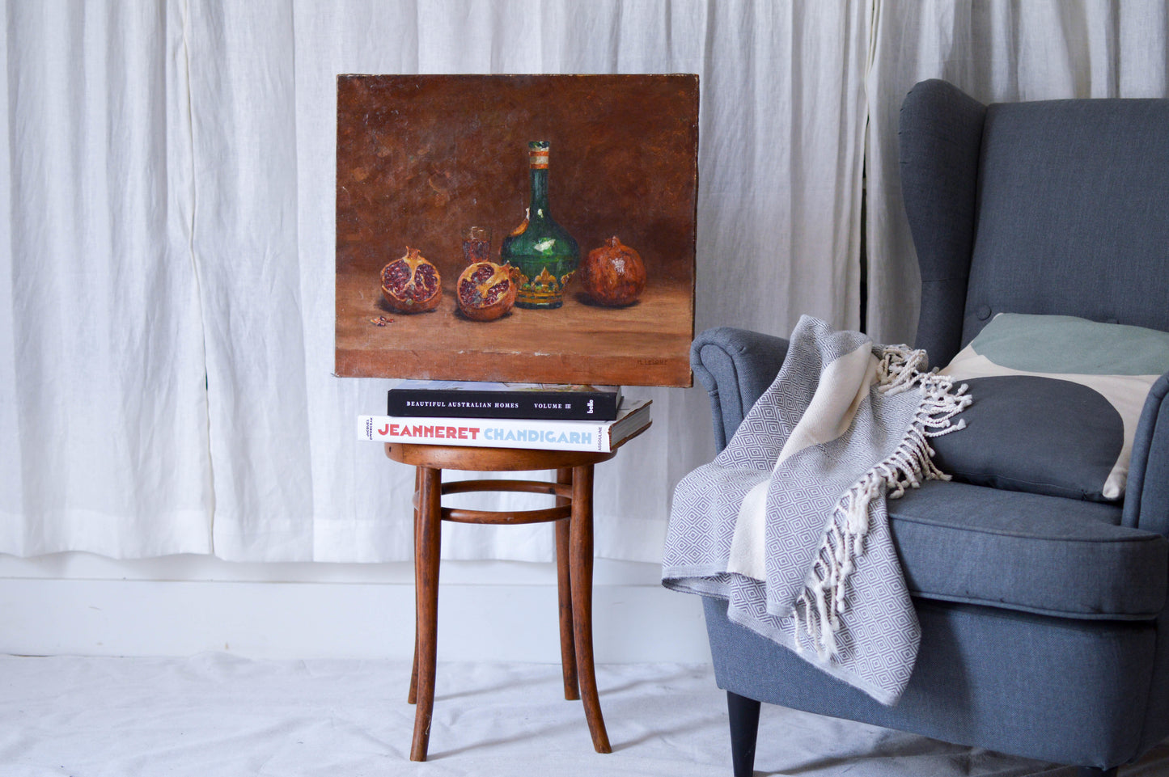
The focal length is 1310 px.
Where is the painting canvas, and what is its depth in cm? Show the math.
Pixel: (490, 191)
Endpoints: (339, 233), (693, 225)
Apparent size = √((693 - 339)² + (233 - 225)²) = 354 px
Actual size ≈ 52.9 cm
Depth = focal length · actual size / apparent size = 1310 · 52.9 / 354 = 195.8 cm
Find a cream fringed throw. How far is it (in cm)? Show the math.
Pixel: (817, 505)
Endpoints: (789, 645), (856, 333)
Apparent size = √((856 - 789)² + (645 - 333)²) = 319 px
Actual size ≈ 40.1 cm
Depth = focal length · actual size / apparent size = 1310 · 40.1 / 319 = 164.7 cm
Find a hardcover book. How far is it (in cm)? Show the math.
Pixel: (510, 430)
Endpoints: (357, 432), (648, 425)
Apparent size = √((648 - 357)² + (432 - 425)²) = 291 px
Actual size ≈ 40.0 cm
Depth = focal length · actual size / apparent size = 1310 · 40.0 / 291 = 180.1 cm
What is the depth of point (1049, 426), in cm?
167.2
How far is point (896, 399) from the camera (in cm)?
181.4
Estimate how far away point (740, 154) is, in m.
2.201
